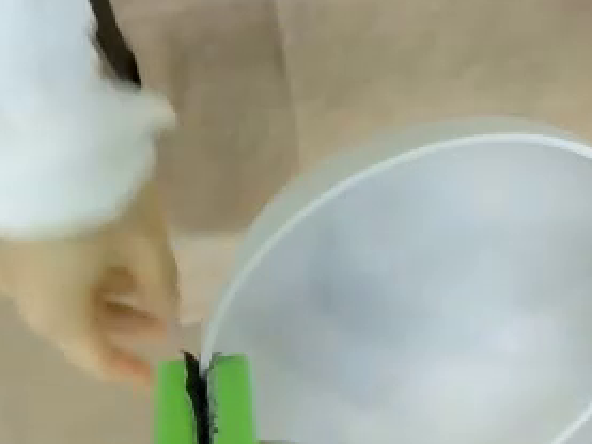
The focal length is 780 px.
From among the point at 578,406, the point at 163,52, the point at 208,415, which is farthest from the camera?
the point at 163,52

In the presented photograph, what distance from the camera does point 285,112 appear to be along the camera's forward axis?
410 mm

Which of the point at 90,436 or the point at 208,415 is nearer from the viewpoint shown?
the point at 208,415

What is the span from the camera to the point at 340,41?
40.4 cm

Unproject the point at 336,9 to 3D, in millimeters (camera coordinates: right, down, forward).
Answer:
(23, -110, 397)

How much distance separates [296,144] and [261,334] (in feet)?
0.839

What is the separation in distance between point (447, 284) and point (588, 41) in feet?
1.015

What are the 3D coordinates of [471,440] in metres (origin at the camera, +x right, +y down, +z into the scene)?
(0.050, 0.061, 0.208)

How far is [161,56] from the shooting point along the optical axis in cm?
38.9

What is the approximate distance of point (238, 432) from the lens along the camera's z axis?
4.59 inches

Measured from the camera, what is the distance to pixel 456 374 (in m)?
0.200

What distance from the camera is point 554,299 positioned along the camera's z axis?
0.189 m

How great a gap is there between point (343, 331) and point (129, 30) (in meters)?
0.255

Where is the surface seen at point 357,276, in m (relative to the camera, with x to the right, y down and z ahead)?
(0.014, 0.012, 0.177)

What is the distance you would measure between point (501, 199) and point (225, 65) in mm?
252

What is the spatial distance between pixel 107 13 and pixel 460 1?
0.627 feet

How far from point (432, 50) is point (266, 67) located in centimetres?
9.4

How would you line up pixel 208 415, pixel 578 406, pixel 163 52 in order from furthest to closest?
pixel 163 52 → pixel 578 406 → pixel 208 415

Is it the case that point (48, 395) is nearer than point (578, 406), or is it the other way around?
point (578, 406)

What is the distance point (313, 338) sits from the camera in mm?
180

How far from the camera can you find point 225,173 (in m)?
0.412

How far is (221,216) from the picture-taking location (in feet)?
1.375

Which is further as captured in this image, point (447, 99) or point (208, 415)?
point (447, 99)
